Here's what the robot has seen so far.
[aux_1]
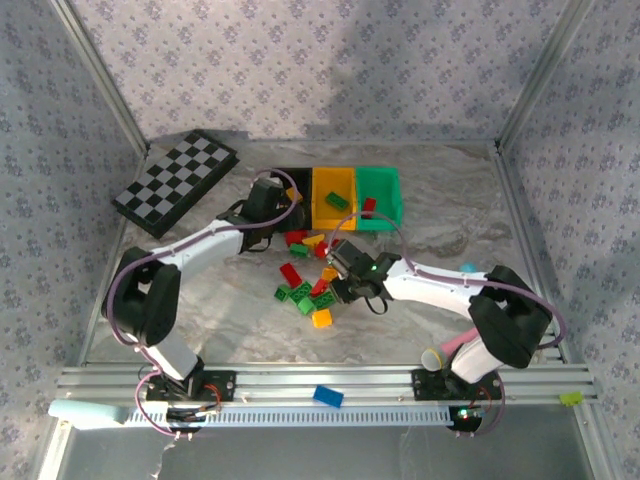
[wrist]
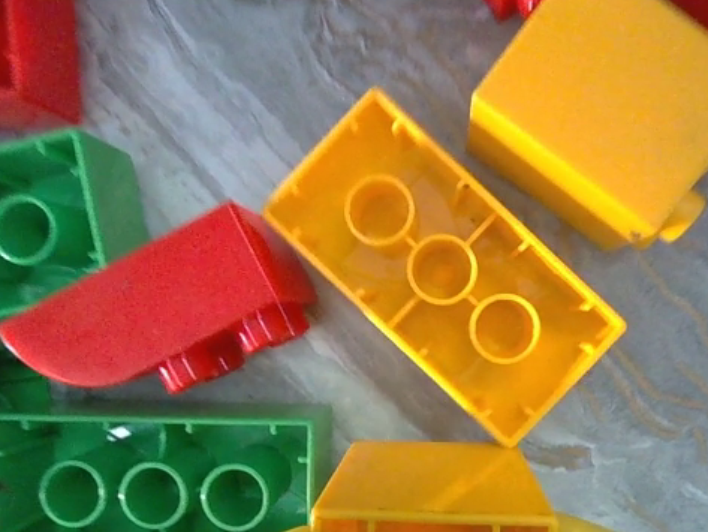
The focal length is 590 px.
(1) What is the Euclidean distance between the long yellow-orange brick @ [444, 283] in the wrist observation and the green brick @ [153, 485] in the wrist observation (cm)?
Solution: 7.1
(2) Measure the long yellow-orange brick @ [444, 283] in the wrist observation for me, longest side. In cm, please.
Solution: 6.3
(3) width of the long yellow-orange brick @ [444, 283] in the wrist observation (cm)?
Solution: 3.1
